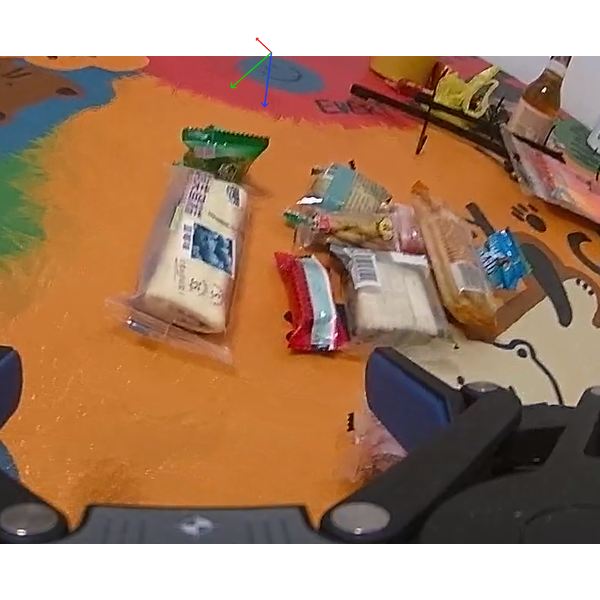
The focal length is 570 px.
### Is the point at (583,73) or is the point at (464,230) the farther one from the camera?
Farther: the point at (583,73)

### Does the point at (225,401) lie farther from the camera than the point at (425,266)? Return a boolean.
False

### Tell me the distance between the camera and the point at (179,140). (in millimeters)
That's 407 mm.

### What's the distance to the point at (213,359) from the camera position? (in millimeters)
About 276 mm from the camera.

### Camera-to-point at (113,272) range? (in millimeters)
Estimated at 293 mm.

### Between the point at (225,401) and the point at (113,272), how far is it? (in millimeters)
About 95 mm.

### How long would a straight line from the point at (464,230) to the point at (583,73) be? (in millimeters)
Close to 683 mm.

